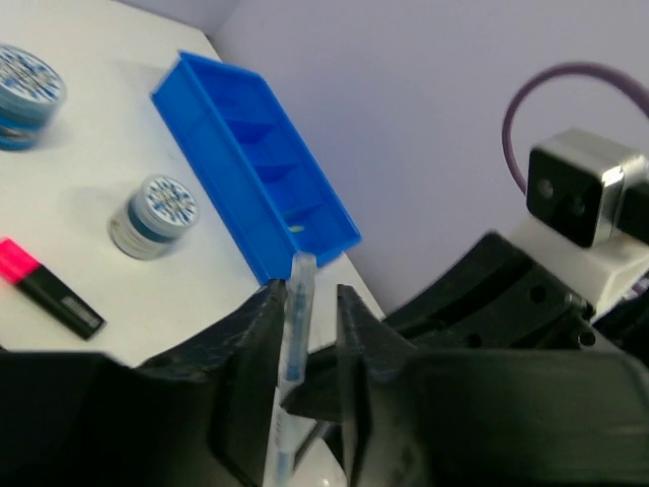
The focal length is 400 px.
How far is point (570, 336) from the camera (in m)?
0.164
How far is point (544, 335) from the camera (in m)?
0.162
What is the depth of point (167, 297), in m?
0.426
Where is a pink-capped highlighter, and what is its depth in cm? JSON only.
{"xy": [21, 269], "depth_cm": 31.6}
